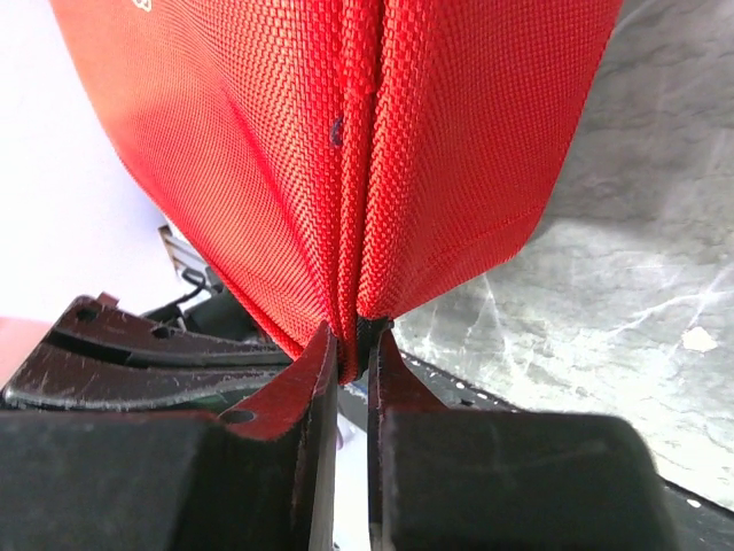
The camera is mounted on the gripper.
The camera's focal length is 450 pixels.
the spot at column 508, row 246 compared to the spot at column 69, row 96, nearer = The spot at column 508, row 246.
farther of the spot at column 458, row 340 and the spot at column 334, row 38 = The spot at column 458, row 340.
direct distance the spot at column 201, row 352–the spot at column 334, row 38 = 6 inches.
